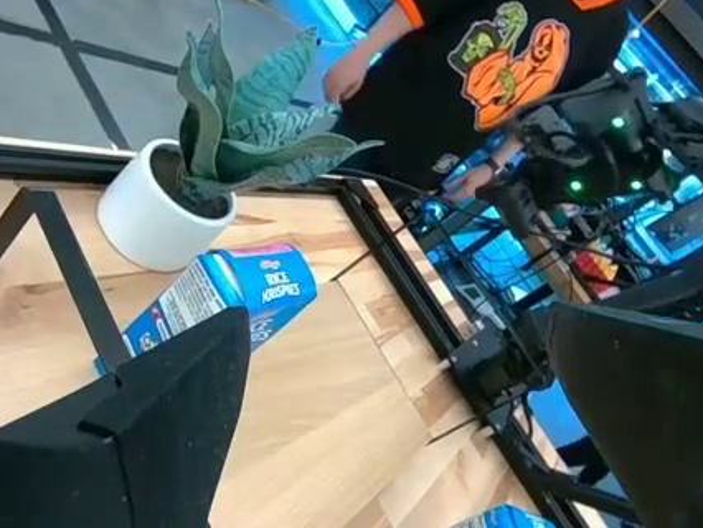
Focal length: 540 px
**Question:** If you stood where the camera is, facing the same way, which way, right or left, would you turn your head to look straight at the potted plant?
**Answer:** Left

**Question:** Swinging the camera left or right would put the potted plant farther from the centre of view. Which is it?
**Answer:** Right

